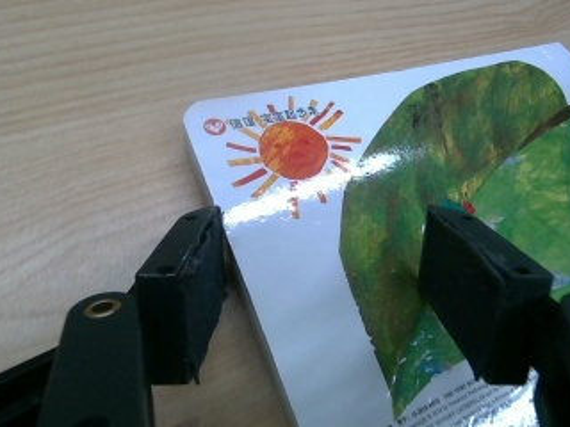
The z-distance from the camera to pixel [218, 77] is 149 millimeters.
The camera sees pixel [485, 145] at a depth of 132 millimeters.
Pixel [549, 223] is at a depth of 115 millimeters.
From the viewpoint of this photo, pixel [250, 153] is 107 millimeters away.
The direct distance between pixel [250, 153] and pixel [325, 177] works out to 22 millimeters.
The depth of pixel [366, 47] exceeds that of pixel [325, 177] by 68 millimeters.
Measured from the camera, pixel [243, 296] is 93 millimeters away.
